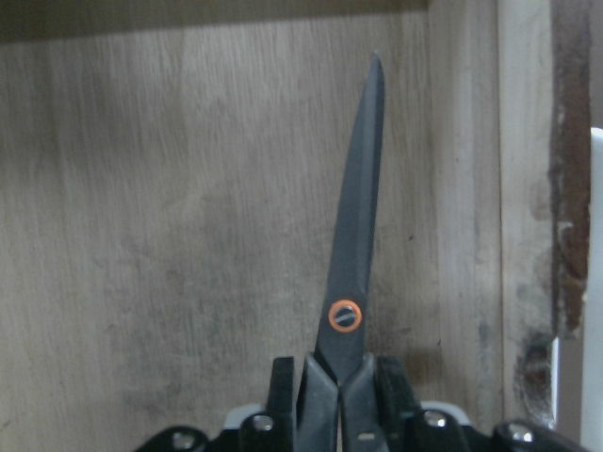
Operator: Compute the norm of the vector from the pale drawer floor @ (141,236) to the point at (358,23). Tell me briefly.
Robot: Around 12.3 cm, point to point.
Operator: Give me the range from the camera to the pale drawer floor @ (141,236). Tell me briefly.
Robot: 18.1 cm or so.
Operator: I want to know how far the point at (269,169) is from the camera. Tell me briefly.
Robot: 18.0 cm.
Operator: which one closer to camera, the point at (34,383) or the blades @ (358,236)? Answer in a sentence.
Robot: It looks like the blades @ (358,236) is nearer.
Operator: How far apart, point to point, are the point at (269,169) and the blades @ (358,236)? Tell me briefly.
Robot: Around 5.8 cm, point to point.
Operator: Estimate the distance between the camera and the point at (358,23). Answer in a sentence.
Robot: That's 17.3 cm.
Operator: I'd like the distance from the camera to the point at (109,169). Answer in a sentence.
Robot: The depth is 17.6 cm.
